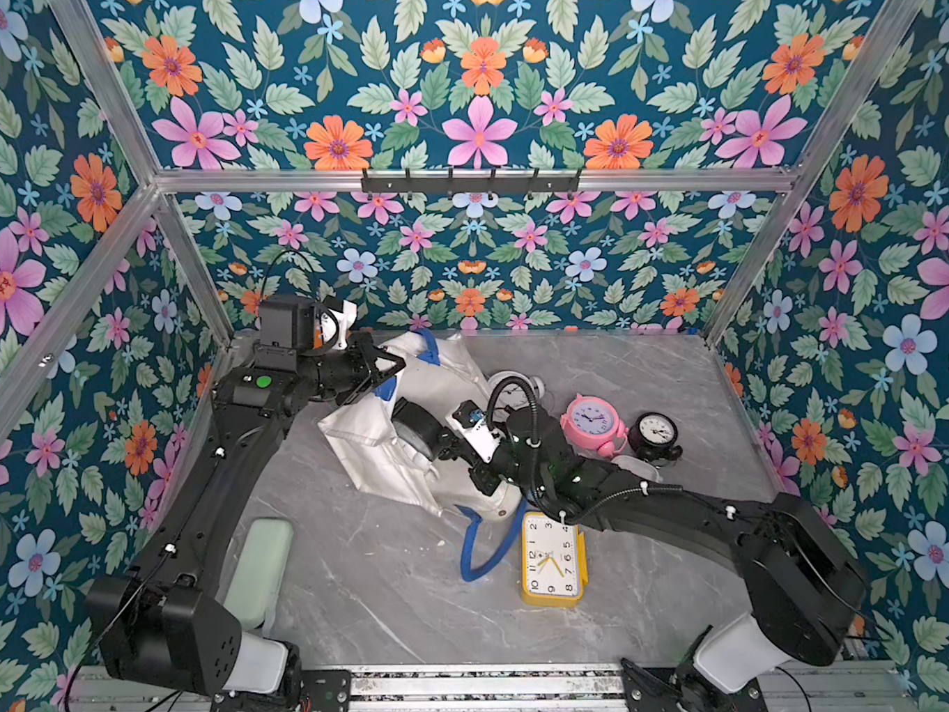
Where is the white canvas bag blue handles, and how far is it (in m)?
(437, 367), 0.749 m
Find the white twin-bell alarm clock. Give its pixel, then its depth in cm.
(506, 388), 66.5 cm
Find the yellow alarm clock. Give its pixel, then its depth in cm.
(555, 560), 86.3 cm
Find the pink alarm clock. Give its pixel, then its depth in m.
(589, 421), 1.045 m
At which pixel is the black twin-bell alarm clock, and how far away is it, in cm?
(649, 437), 100.7 cm
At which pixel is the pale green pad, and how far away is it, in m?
(258, 577), 0.847 m
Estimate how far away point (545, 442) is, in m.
0.64
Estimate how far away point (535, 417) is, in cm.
61.4
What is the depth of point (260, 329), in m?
0.58
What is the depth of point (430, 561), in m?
0.90
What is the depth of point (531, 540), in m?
0.88
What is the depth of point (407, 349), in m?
0.75
